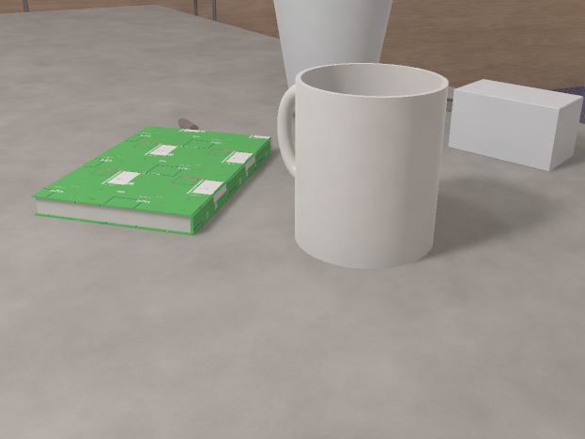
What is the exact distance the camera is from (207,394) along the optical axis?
0.947 feet

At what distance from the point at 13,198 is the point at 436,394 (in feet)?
1.120

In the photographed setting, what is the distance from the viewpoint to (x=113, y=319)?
34.2cm

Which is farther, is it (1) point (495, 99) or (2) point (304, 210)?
(1) point (495, 99)

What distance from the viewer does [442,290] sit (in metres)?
0.366

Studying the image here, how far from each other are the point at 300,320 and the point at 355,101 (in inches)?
4.67

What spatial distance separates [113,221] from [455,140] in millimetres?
310

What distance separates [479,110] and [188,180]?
259mm

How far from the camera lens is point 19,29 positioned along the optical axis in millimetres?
1170

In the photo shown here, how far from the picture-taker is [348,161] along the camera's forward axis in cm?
36.3

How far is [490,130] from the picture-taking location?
560 millimetres

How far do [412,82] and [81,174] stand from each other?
0.815 feet

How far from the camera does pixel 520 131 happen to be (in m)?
0.542

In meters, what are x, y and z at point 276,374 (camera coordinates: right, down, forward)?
(-0.007, 0.070, 0.300)

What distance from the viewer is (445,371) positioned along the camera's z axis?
0.989 ft

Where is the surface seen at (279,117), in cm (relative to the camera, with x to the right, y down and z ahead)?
(-0.9, -6.9, 45.1)

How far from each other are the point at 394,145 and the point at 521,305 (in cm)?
11.0

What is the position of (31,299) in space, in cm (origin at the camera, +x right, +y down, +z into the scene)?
(-14.0, 4.3, 35.9)

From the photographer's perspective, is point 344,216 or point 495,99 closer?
point 344,216

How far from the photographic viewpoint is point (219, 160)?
517 mm
